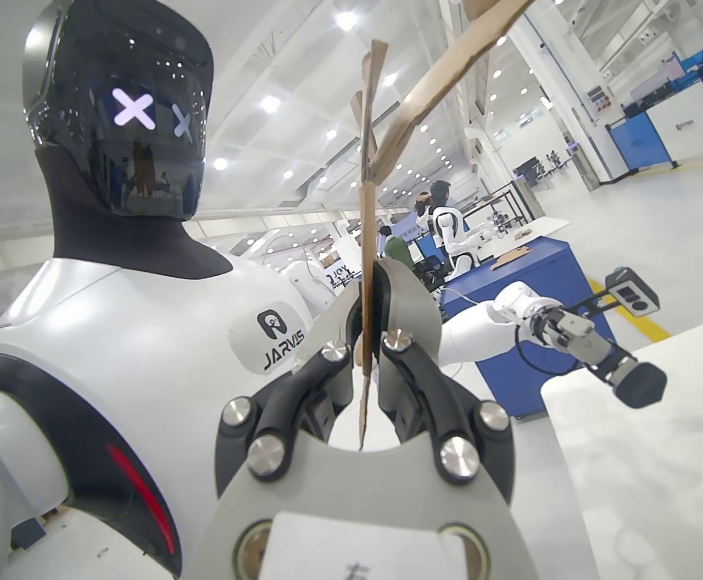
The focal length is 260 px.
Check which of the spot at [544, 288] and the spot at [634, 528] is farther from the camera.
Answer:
The spot at [544, 288].
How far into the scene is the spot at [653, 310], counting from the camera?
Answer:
33.2 cm.
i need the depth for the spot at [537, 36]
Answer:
446.5 cm.
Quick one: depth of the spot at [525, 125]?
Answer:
659.1 cm.
